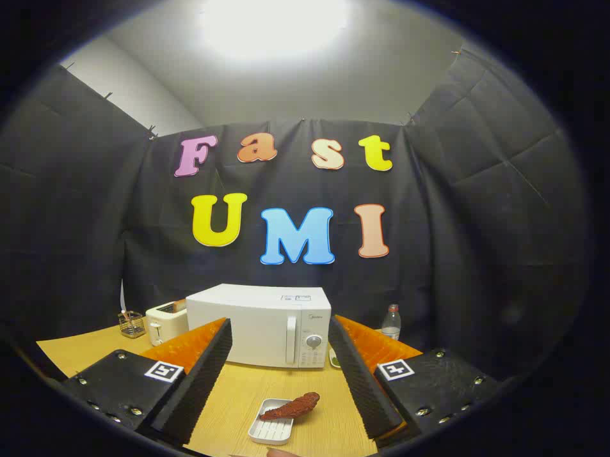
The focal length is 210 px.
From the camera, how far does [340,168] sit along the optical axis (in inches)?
42.84

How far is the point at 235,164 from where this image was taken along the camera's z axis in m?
1.074

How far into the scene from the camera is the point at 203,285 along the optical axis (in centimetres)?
90.9

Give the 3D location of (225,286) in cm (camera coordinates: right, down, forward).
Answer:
(-28.6, 24.1, 69.7)

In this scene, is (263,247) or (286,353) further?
(263,247)

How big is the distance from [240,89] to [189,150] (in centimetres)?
147.0

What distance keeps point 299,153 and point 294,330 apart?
100.3cm

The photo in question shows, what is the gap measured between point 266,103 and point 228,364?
8.918ft

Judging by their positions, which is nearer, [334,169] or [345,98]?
[334,169]

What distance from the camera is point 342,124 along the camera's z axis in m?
1.186

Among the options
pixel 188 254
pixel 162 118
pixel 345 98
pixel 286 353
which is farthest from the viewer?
pixel 345 98

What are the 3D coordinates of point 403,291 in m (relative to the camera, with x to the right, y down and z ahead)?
(0.490, 0.345, 0.904)

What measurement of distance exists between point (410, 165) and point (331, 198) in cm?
55.5

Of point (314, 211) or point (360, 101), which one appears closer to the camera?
point (314, 211)

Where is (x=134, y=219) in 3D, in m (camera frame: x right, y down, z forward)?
(-0.995, -0.075, 0.938)

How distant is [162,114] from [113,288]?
1.976 meters

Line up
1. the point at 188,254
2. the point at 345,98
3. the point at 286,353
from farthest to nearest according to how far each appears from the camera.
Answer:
the point at 345,98, the point at 188,254, the point at 286,353

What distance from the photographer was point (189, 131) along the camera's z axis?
1135mm

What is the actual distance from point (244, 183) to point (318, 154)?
0.446 m

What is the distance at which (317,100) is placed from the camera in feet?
6.604

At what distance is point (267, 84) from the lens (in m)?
1.781

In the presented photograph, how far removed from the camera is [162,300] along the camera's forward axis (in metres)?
0.864

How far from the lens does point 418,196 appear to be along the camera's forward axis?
1008 millimetres
